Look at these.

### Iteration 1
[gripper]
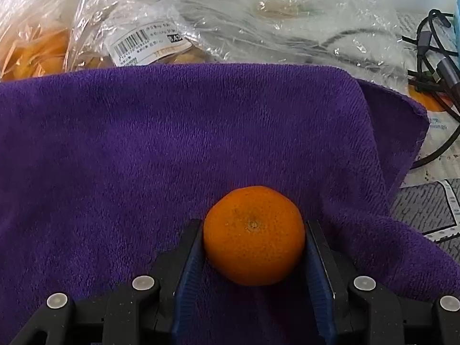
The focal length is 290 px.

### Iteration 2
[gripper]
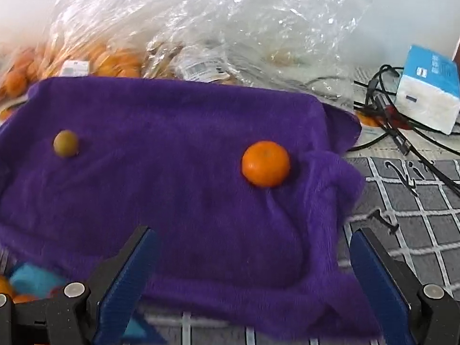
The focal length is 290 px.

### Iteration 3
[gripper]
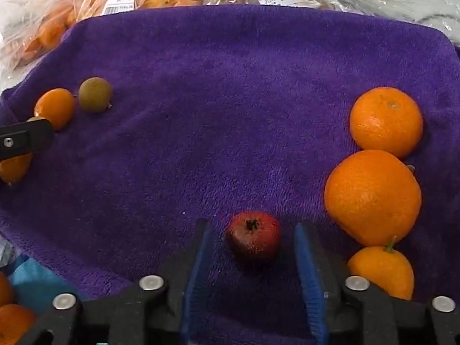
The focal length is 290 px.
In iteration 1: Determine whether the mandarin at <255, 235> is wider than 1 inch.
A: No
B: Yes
B: Yes
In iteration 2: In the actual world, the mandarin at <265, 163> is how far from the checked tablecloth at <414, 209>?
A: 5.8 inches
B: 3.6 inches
A: 5.8 inches
